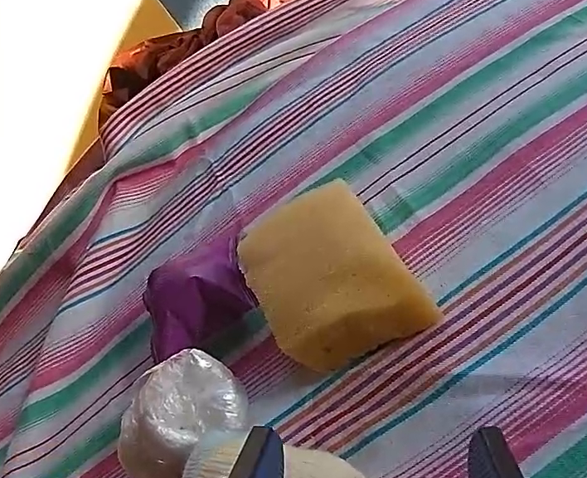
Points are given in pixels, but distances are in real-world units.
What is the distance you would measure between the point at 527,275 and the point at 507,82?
0.12 meters

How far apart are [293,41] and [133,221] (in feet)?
0.57

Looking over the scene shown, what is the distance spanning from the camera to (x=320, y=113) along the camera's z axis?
30.5 cm

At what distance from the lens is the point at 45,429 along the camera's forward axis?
27.8cm

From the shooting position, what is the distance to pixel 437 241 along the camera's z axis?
211 mm

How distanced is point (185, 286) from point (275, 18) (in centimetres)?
24.1

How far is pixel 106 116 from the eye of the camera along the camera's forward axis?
56.6 cm

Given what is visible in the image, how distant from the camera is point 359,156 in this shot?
0.872ft

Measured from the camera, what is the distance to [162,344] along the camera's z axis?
23.3 centimetres

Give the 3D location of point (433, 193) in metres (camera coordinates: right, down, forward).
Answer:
(0.063, -0.021, 0.227)

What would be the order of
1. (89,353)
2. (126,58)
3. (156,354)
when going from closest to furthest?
(156,354) < (89,353) < (126,58)

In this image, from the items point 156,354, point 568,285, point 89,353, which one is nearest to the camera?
point 568,285

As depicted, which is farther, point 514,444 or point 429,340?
point 429,340

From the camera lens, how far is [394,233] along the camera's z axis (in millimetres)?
226

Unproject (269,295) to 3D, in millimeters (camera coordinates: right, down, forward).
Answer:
(-10, 22, 199)

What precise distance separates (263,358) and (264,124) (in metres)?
0.16

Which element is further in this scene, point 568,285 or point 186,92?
point 186,92

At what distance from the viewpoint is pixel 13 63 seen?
2.458 ft

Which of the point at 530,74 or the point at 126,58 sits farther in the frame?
the point at 126,58

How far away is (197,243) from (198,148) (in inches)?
3.42

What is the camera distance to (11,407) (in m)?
0.32

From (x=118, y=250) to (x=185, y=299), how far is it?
118mm

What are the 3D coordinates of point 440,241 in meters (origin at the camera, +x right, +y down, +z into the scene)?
(0.062, 0.000, 0.210)
